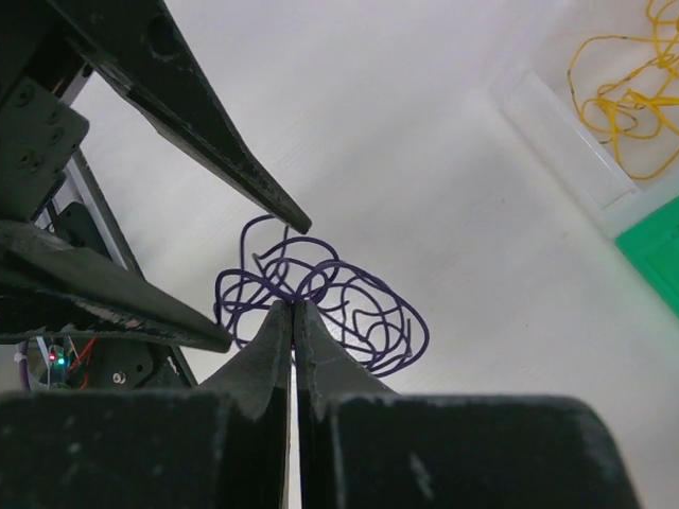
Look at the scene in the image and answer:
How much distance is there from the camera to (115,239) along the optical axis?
0.423 metres

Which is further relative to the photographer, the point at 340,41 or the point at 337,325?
the point at 340,41

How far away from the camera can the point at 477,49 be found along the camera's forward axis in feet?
1.129

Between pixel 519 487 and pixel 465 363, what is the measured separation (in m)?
0.289

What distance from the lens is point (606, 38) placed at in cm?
31.6

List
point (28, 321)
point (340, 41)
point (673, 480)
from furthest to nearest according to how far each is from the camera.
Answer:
point (340, 41) → point (673, 480) → point (28, 321)

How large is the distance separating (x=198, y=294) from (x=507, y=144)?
0.864 ft

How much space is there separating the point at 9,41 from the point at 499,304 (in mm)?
287

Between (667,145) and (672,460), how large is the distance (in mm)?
180

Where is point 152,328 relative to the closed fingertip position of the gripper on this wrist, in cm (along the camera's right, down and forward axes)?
(-3.8, 0.4, -2.3)

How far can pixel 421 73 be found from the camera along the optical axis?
35.4 centimetres

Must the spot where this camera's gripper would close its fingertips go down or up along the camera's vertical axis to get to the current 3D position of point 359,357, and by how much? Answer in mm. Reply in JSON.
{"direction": "down", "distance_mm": 56}

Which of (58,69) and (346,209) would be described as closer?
(58,69)

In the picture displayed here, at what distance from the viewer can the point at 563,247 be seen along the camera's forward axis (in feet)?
0.992

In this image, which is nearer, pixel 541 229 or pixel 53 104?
pixel 53 104

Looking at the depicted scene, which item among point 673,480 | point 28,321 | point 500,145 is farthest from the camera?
point 500,145

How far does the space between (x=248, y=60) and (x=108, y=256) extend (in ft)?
0.731

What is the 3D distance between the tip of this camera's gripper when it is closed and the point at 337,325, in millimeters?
187

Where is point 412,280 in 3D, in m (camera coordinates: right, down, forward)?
(0.050, 0.018, 0.327)

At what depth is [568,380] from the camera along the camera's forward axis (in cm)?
28.8

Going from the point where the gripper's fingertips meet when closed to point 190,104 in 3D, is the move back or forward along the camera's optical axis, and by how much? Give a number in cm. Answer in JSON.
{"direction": "back", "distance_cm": 4.1}

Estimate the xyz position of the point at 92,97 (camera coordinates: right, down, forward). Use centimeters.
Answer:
(-26.3, -16.9, 46.6)

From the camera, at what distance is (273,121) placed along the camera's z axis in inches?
15.29

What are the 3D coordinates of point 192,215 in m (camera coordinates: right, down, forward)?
(-0.130, -0.034, 0.396)

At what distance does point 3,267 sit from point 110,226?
371 mm

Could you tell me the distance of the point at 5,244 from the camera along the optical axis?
98 mm

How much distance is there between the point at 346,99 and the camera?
1.215 ft
